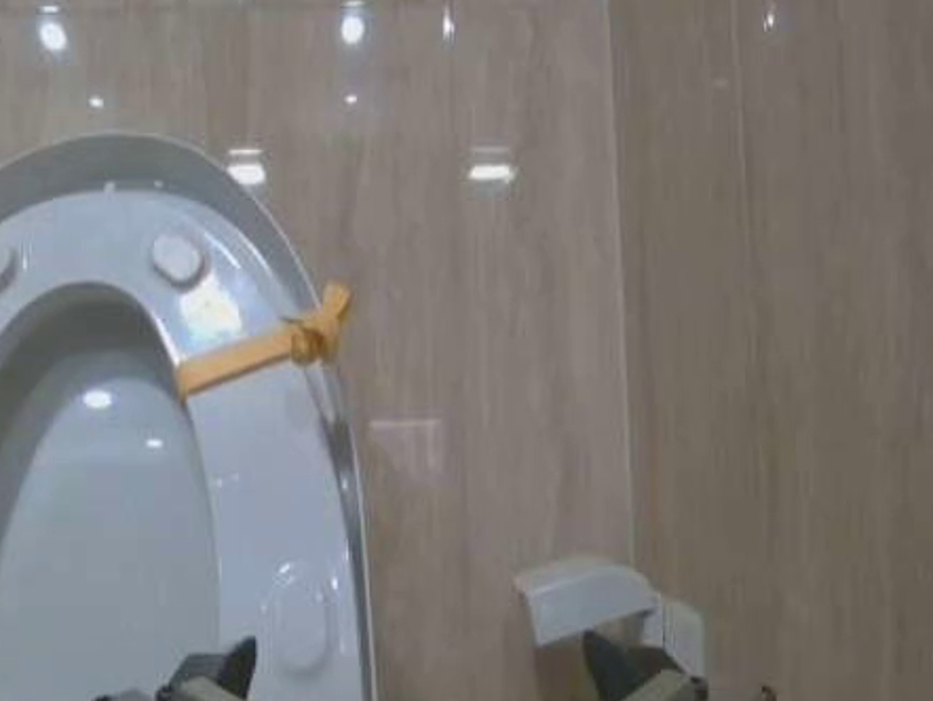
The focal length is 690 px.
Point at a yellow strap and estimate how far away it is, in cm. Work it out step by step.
Pixel: (309, 340)
Edge pixels: (186, 398), (346, 313)
Apparent size = √((346 − 186)² + (398 − 313)²) = 181 px
True size ≈ 10.7 cm
Depth = focal length × true size ÷ apparent size = 690 × 10.7 ÷ 181 = 40.8 cm
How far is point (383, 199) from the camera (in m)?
0.745
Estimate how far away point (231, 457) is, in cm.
41.1
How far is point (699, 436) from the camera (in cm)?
62.9
